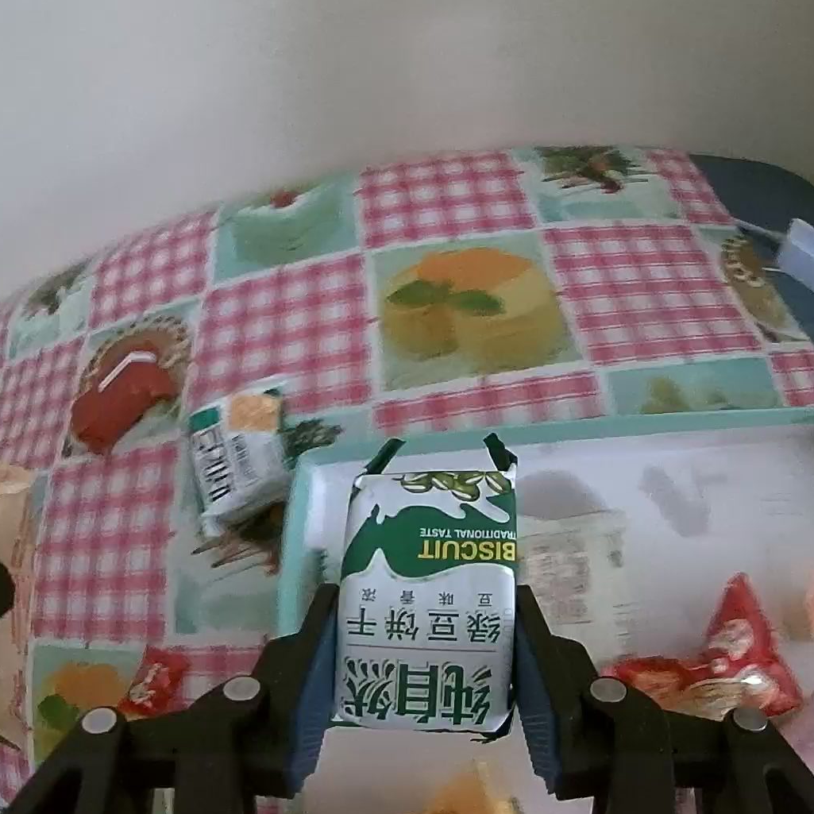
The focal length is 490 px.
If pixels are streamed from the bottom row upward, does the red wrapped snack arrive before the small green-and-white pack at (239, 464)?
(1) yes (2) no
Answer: (1)
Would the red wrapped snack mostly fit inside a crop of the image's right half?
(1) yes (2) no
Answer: (1)
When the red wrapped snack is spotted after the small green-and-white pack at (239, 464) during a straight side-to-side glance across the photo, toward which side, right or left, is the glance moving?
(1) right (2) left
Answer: (1)
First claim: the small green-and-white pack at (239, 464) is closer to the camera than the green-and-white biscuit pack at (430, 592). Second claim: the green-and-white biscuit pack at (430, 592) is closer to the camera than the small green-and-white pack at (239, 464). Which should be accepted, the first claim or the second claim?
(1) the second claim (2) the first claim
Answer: (1)
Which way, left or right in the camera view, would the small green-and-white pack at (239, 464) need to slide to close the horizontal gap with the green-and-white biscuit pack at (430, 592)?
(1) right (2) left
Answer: (1)
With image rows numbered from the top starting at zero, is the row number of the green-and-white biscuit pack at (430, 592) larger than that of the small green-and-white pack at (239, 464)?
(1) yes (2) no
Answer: (1)
